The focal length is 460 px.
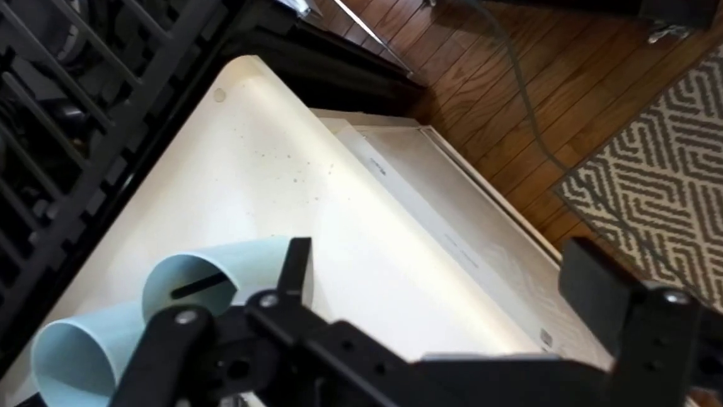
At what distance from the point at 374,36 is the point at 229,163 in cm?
96.4

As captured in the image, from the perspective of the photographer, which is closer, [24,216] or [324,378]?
[324,378]

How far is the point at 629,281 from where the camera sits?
128mm

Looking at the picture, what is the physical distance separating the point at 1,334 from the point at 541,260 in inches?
34.61

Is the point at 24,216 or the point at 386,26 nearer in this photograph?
the point at 24,216

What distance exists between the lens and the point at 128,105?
0.416 m

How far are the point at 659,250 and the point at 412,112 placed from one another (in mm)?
703

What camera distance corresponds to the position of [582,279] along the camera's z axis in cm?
14.7

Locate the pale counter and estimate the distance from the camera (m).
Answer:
[215,175], 0.435 m

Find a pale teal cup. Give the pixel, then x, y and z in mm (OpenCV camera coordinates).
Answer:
(260, 260), at (-73, 41, 332)

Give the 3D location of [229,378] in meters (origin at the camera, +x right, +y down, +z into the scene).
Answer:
(-0.032, 0.043, 0.113)

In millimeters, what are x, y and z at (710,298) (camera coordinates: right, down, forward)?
(825, 225, 1118)

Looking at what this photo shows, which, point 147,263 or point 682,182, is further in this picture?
point 682,182

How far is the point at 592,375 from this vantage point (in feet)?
0.302

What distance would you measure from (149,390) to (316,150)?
0.324 m

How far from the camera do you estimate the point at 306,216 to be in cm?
40.9

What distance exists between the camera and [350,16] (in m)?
1.291

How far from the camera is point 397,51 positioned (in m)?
1.286

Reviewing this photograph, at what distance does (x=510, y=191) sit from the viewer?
4.033 ft
